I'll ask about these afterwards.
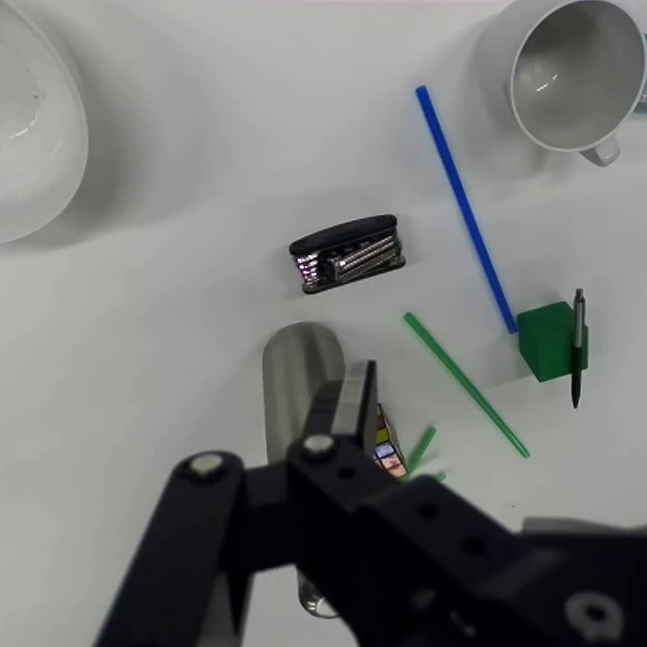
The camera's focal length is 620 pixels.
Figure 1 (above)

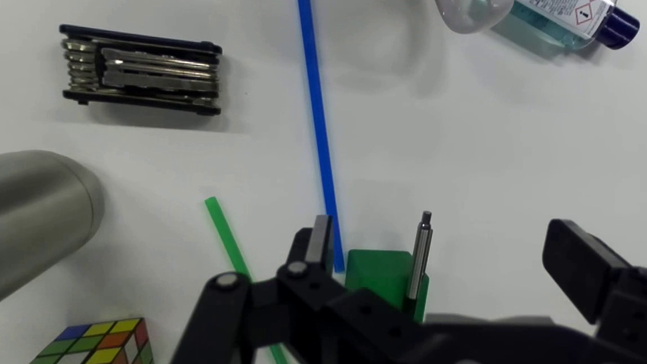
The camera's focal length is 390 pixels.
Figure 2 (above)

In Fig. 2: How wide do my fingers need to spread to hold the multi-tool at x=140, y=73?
41 millimetres.
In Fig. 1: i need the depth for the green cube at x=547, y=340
563 millimetres.
